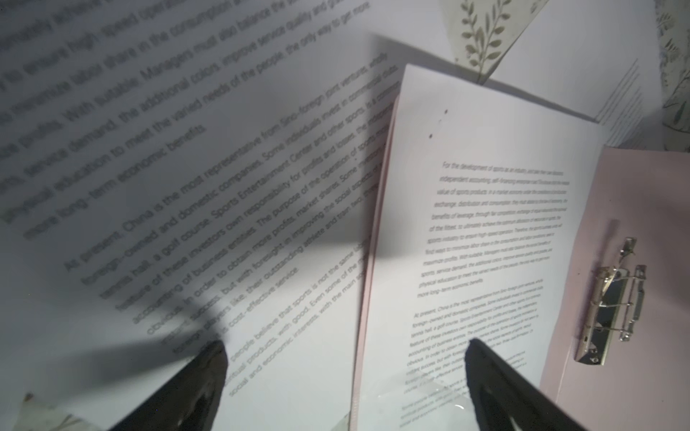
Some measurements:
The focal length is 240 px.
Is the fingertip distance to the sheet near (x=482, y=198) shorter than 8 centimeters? No
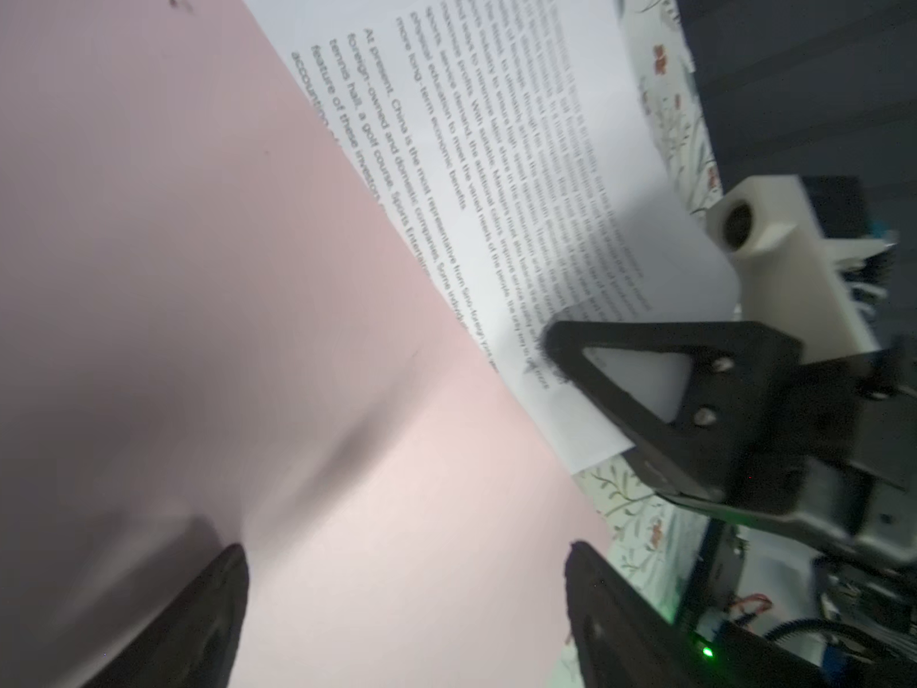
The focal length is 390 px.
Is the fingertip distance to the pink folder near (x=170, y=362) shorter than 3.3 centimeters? No
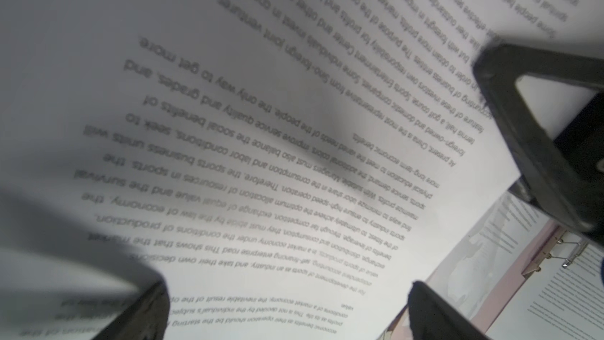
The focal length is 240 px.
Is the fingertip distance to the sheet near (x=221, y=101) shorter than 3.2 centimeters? No
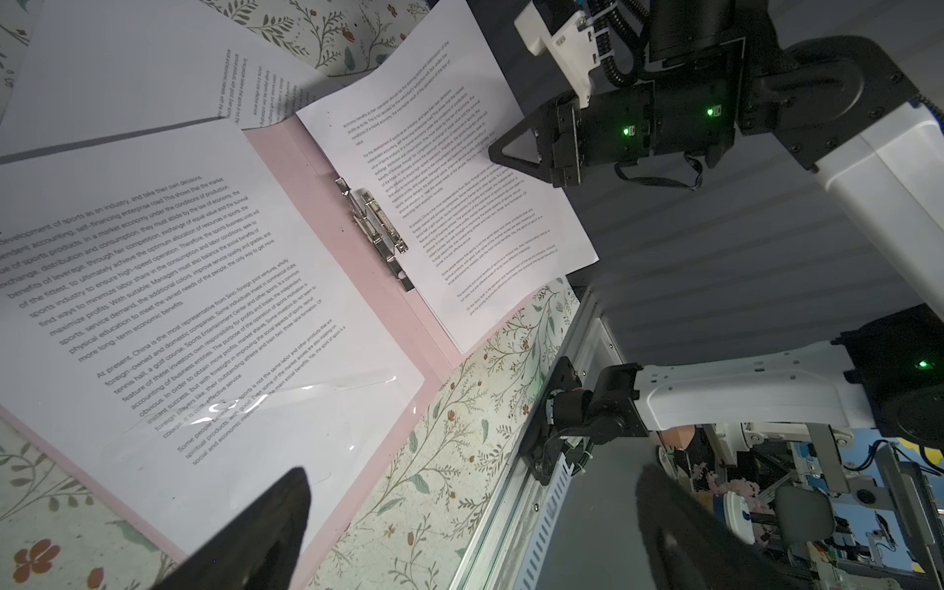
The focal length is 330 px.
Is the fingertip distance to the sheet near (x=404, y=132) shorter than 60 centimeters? Yes
